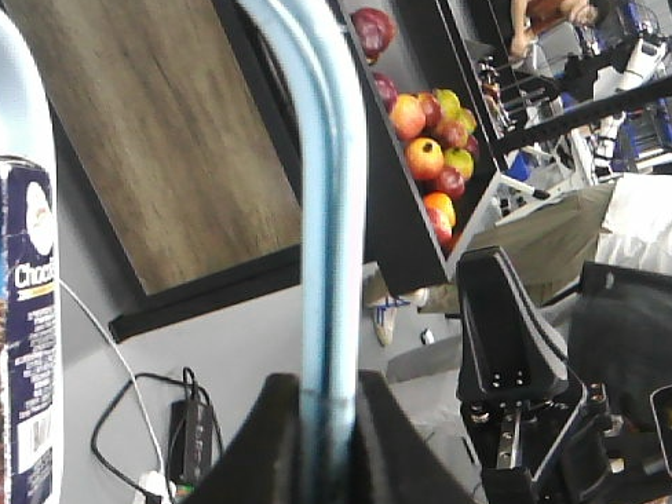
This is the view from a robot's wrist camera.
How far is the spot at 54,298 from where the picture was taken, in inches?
around 9.3 inches
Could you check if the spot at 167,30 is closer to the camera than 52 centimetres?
no
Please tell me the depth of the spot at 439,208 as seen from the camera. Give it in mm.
around 1174 millimetres
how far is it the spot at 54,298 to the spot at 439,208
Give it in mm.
around 982 millimetres
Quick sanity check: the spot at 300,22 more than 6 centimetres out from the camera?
yes
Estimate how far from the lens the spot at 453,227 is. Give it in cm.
around 123.4 centimetres
